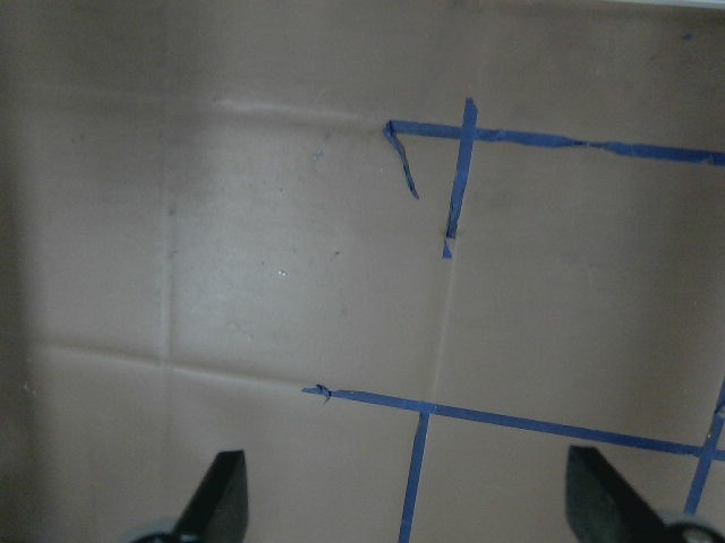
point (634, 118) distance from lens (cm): 39.2
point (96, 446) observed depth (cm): 53.2
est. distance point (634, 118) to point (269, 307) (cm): 33.1
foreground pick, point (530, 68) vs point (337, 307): point (530, 68)
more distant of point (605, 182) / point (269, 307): point (269, 307)
